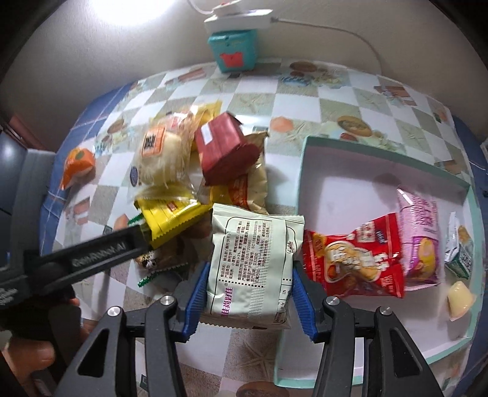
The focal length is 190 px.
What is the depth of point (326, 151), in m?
0.180
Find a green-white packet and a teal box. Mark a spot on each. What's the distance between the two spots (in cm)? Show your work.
Green-white packet: at (248, 287), depth ≈ 9.7 cm
Teal box: at (231, 60), depth ≈ 25.7 cm
Offset in the image plane ≈ 32.5 cm
Depth offset = 25.7 − 9.7 = 16.0 cm
Straight-line distance = √(offset in the image plane² + depth offset²) = √(32.5² + 16.0²) = 36.2 cm
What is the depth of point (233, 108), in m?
0.243
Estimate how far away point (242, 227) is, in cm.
10.7
